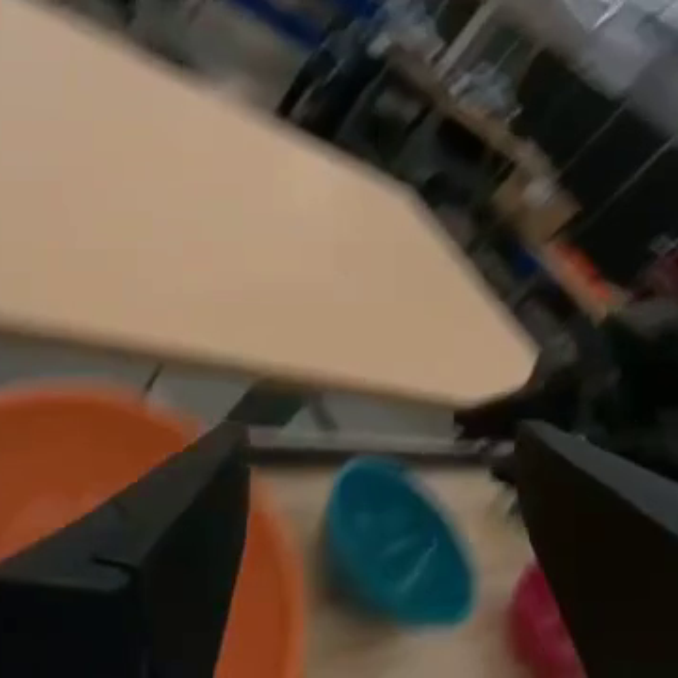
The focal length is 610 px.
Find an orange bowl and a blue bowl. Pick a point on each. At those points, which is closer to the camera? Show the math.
Orange bowl: pixel (8, 468), depth ≈ 33.6 cm
Blue bowl: pixel (398, 564), depth ≈ 54.1 cm
Comparison: 33.6 < 54.1
Answer: orange bowl
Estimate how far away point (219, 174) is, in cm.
88.7
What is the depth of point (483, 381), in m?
0.960
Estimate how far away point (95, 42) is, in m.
0.965
